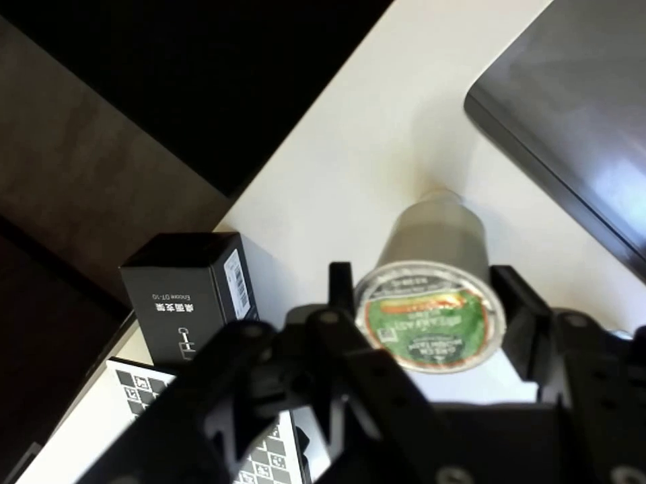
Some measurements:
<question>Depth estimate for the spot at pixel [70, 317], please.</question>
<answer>1569mm, roughly.</answer>
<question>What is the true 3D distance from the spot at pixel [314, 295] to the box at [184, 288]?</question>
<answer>Around 125mm, point to point.</answer>
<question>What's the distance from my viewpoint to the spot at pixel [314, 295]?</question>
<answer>479mm from the camera.</answer>
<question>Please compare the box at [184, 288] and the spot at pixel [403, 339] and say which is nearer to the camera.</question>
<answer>The spot at pixel [403, 339] is closest.</answer>
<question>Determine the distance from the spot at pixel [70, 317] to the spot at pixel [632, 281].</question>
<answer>Best guess: 1583mm.</answer>
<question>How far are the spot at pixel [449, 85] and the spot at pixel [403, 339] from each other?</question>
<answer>They're about 257mm apart.</answer>
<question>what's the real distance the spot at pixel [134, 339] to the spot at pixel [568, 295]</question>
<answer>Estimated: 449mm.</answer>
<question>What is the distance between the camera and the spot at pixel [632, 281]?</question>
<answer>That's 404mm.</answer>
